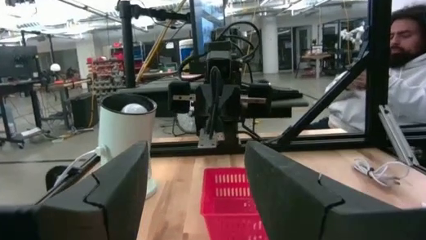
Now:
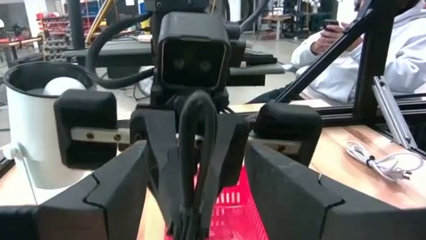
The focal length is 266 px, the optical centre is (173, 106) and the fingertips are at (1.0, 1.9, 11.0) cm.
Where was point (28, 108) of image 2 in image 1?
[114, 123]
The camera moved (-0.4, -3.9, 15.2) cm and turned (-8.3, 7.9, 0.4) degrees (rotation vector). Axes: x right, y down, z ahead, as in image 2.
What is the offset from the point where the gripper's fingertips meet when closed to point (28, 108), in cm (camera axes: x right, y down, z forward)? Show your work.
Match in image 1: (114, 123)
Lens distortion: small
With the camera's turn undone = (114, 123) rotated by (8.3, -7.9, -0.4) degrees = (74, 85)
Disparity in x = 74 - 28 = 46 px
Pixels from centre = 74 - 173 = -99 px
Depth = (focal length · move right - pixels from centre · move ahead) / disparity = (266 · (-0.4) - (-99) · 15.2) / 46 = (-106.4 - (-1504.8)) / 46 = 1398.4 / 46 = 30.4 cm
Right of the camera ≈ -16.8 cm
Down from the camera ≈ 0.3 cm
From the fingertips = (right, down, depth) - fingertips = (-16.8, 0.3, 30.4) - (1.0, 1.9, 11.0) = (-17.8, -1.6, 19.4) cm
Between the fingers? no
